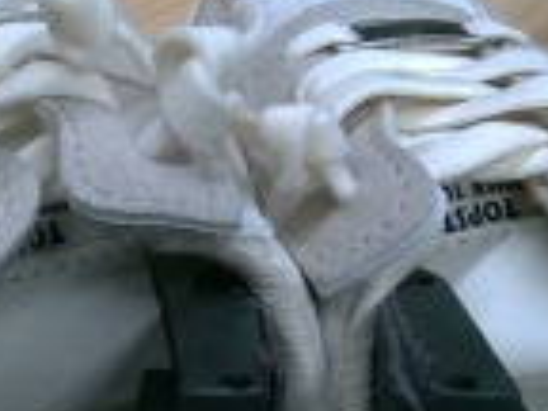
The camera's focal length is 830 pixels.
The point at (306, 275) — depth (millimetres)?
=> 97 millimeters
How far into the scene is the point at (306, 344), counting from the camera (millimetres)?
=> 93 millimeters
How far is it from the point at (390, 256) over to the point at (234, 260) (millimetres)?
=> 18 millimeters
What's the range from the camera to the point at (291, 291) (millimetres)?
=> 94 millimeters
Any idea how far the point at (313, 230) is from the point at (260, 306) (millimetres)?
=> 12 millimeters
How far apart, point to point, are the point at (306, 275) and the point at (306, 344) (millimetres)?
=> 8 millimeters
